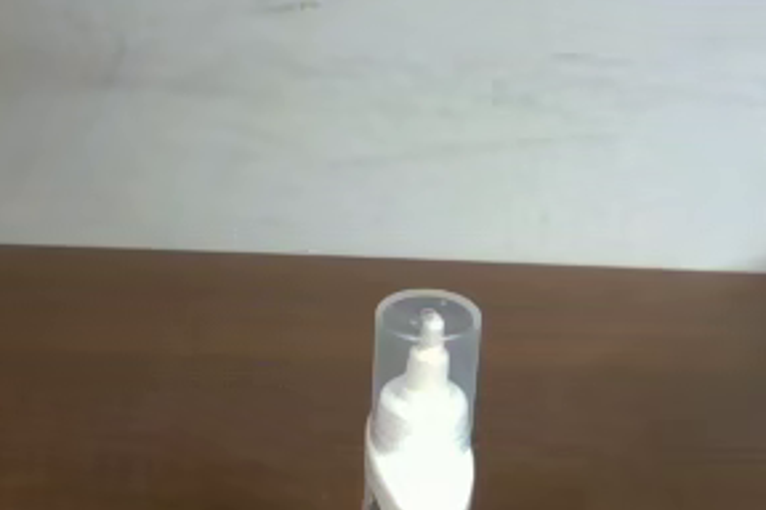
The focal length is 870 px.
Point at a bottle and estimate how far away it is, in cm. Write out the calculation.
Pixel: (418, 463)
Edge pixels: (364, 501), (470, 507)
Size in pixels = √((470 − 364)² + (507 − 501)²) = 106 px
Physical size ≈ 3.0 cm
Depth = focal length × physical size / size in pixels = 870 × 3.0 / 106 = 24.6 cm
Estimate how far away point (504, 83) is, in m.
0.56
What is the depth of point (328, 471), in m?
0.41
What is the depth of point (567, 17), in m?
0.54
